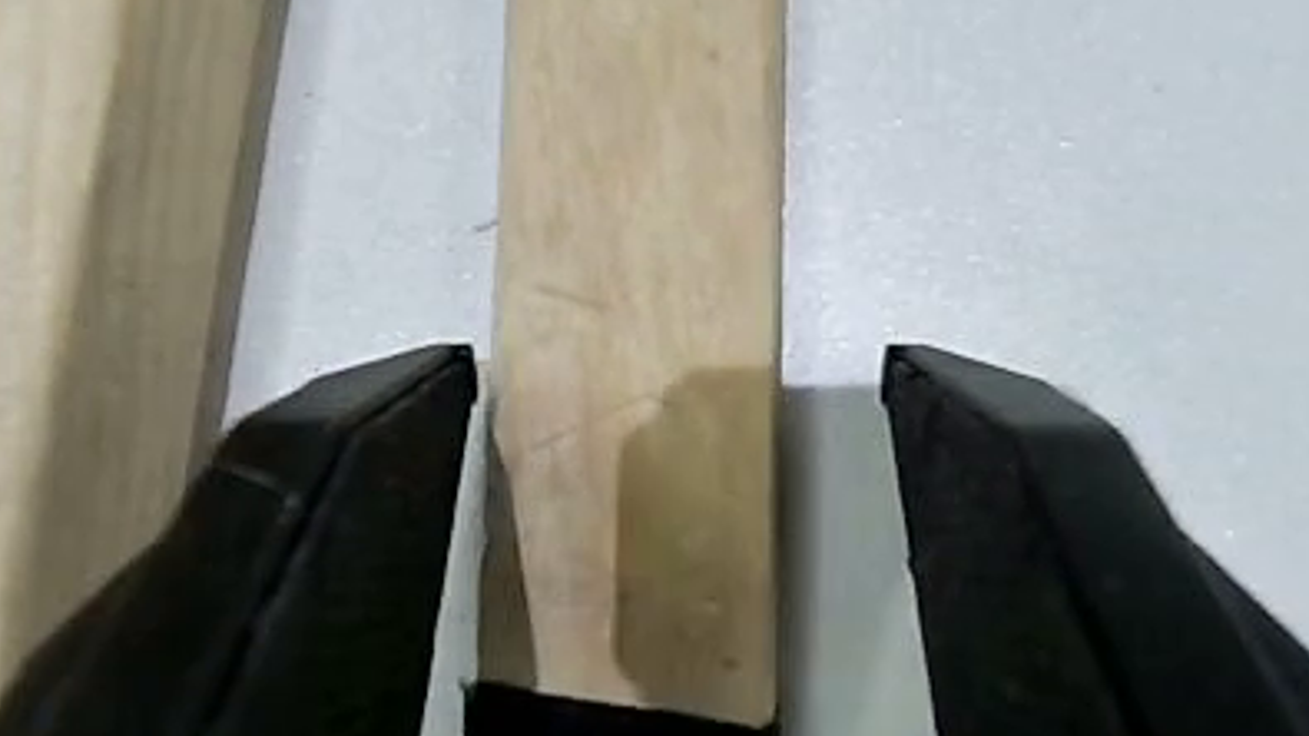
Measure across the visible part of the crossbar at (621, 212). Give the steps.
Actual span: about 2.7 cm
Edges: (499, 212), (781, 213)
Span in the image = sqrt((781 - 499)^2 + (213 - 212)^2) = 282 px
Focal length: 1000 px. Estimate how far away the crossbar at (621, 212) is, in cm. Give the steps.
Distance from the camera = focal length * actual span / span in the image = 1000 * 2.7 / 282 = 9.6 cm
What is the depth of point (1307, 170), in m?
0.108
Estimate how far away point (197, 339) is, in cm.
10.5
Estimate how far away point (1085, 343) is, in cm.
10.8
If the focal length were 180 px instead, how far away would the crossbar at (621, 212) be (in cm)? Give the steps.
Distance from the camera = focal length * actual span / span in the image = 180 * 2.7 / 282 = 1.7 cm
